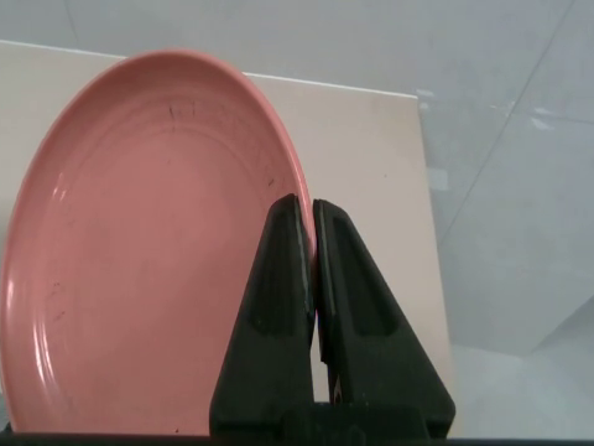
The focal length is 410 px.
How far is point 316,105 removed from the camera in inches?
28.20

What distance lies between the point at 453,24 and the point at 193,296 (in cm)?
64.0

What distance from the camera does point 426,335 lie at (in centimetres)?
43.9

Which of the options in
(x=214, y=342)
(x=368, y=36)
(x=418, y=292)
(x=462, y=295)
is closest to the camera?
(x=214, y=342)

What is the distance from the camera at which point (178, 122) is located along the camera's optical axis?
18.2 cm

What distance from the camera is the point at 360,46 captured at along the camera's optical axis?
67.6 centimetres

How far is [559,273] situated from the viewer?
99.7 centimetres

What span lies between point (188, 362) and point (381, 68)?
65.3 centimetres

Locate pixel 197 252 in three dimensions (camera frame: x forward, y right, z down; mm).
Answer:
(172, -43, 12)

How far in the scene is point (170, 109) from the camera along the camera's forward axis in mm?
183

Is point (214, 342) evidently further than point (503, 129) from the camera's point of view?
No

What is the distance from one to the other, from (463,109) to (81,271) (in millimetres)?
706

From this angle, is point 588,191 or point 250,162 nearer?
point 250,162

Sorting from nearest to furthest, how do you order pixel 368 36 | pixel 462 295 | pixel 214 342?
pixel 214 342, pixel 368 36, pixel 462 295

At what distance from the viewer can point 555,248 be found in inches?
36.97

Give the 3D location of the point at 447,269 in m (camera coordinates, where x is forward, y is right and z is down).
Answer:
(1.039, 0.378, 0.117)

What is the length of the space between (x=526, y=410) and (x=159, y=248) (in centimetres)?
136.7

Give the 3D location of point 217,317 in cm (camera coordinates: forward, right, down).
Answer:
(15.9, -3.2, 3.8)

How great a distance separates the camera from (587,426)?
1.19m

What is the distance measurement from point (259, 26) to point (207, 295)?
0.63 meters

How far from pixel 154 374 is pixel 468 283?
103.8cm

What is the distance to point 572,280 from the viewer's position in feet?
3.31
